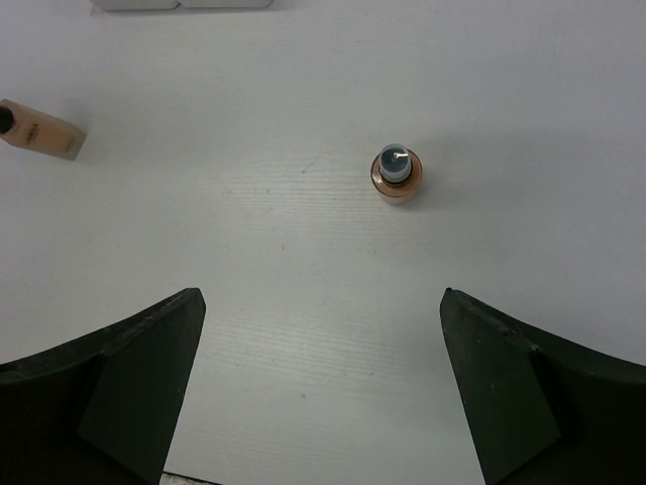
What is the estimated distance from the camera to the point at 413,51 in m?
0.329

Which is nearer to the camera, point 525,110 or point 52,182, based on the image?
point 525,110

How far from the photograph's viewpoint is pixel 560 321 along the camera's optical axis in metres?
0.305

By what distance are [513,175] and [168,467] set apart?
405 millimetres

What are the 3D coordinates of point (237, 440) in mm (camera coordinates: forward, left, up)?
(360, 74, -181)

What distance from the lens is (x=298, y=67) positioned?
1.144 ft

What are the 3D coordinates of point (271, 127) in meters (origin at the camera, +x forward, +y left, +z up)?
(0.353, 0.043, 0.100)

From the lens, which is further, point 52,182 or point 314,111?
point 52,182

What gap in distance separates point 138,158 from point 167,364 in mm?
315

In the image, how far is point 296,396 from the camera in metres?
0.349

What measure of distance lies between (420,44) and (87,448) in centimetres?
34.7

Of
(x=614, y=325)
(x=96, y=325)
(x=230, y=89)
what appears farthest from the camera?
(x=96, y=325)

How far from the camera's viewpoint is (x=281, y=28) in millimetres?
352

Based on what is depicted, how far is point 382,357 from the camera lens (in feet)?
1.094

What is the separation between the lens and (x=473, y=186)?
1.044 feet

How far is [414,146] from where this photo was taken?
0.328m

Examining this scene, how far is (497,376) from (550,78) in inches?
11.62
